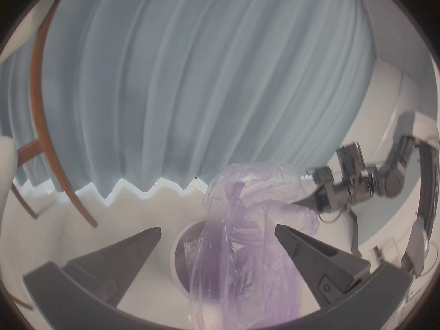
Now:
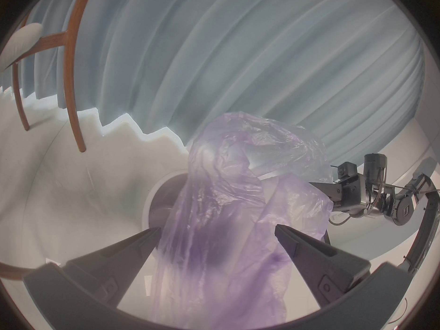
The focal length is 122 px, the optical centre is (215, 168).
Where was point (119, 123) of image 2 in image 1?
[118, 189]
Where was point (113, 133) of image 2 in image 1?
[116, 200]
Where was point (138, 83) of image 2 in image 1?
[121, 150]
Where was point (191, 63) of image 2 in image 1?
[161, 118]
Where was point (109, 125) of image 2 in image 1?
[110, 195]
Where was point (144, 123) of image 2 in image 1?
[140, 182]
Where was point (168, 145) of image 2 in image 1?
[168, 194]
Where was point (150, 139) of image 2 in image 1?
[151, 195]
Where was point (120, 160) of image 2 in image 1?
[131, 223]
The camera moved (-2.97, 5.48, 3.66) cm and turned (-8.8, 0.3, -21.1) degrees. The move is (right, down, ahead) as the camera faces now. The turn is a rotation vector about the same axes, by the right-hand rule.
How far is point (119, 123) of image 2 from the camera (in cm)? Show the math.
Same point in image 1: (118, 189)
Lens distortion: too large to triangulate
Depth: about 44.5 cm
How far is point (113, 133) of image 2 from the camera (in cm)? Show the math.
Same point in image 1: (116, 200)
Lens distortion: too large to triangulate
Depth: about 41.1 cm
